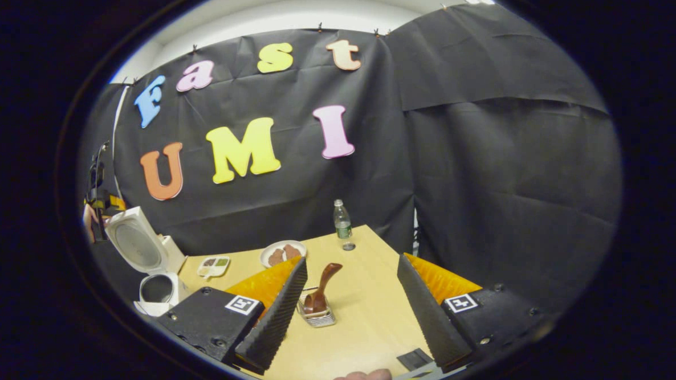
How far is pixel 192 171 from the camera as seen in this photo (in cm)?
69.4

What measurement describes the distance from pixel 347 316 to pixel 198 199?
2.802 feet

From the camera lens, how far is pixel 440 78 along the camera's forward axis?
2.125 ft

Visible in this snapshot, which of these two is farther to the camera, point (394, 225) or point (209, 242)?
point (394, 225)

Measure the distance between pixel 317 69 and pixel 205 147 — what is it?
751 millimetres

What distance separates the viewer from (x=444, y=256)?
867 mm

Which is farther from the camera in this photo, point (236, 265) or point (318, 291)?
point (236, 265)

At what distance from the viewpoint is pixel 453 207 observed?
786 mm

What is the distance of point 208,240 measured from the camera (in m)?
0.742

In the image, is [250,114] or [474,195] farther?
[250,114]

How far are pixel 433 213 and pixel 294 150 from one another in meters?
0.827

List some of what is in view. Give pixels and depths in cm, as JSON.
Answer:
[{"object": "small dish", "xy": [213, 266], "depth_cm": 58.9}, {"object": "chopstick holder", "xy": [317, 315], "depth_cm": 31.1}, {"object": "plate", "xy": [282, 253], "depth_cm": 69.0}, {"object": "bottle", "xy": [342, 223], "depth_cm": 65.4}, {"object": "wooden spoon", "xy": [321, 289], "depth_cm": 35.8}]

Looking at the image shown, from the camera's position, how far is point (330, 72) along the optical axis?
32.78 inches

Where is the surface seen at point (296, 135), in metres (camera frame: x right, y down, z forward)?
(-0.202, -0.294, 0.836)

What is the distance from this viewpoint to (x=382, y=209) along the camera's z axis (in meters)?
1.010

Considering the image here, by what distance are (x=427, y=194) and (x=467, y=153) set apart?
0.362 metres

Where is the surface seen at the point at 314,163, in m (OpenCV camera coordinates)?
(-0.111, -0.141, 0.866)

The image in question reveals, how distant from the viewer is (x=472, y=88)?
0.515 m
